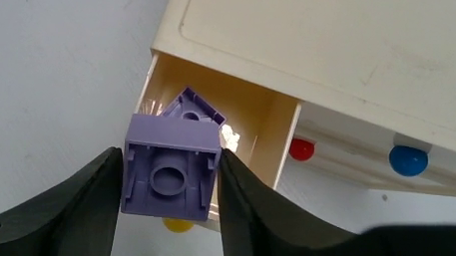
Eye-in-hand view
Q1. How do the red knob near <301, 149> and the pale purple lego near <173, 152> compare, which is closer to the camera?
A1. The pale purple lego, it seems.

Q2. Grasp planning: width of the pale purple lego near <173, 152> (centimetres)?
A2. About 3.3cm, judging by the image.

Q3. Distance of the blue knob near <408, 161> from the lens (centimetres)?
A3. That's 21.1cm.

